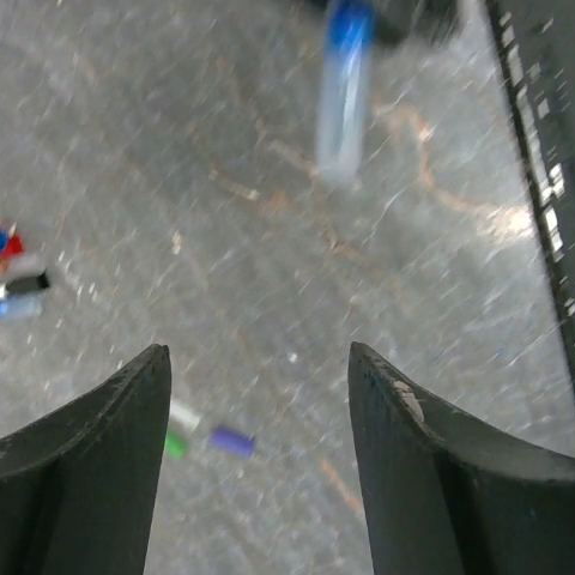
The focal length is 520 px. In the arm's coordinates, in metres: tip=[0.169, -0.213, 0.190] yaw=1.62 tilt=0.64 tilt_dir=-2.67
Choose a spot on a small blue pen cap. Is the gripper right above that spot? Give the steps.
Small blue pen cap: pixel (356, 32)
Spot straight below the gripper: (346, 234)
Error right in the picture ~ 0.021 m
Error up in the picture ~ 0.086 m
Picture right, in the arm's axes = (cos(yaw), sin(yaw)) = (cos(1.62), sin(1.62)) = (-0.049, 0.999)
Picture up, in the arm's axes = (-sin(yaw), cos(yaw)) = (-0.999, -0.049)
Move = error right * picture right + error up * picture up = 0.021 * (-0.049, 0.999) + 0.086 * (-0.999, -0.049) = (-0.087, 0.017) m
New position = tip + move = (0.169, -0.213) + (-0.087, 0.017) = (0.082, -0.196) m
Length of the move = sqrt((-0.087)**2 + 0.017**2) = 0.089 m
Lined up (within 0.02 m)? 0.089 >= 0.02, so no
